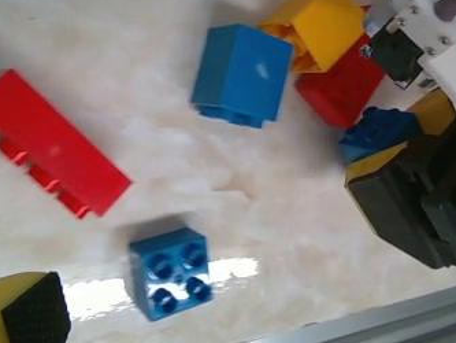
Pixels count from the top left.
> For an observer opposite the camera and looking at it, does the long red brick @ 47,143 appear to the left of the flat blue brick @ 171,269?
no
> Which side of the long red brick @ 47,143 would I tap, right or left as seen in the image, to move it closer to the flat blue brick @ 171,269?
left
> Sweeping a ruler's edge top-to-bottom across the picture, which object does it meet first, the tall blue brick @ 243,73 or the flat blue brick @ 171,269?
the tall blue brick
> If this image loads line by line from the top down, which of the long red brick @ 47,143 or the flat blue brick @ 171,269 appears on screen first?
the long red brick
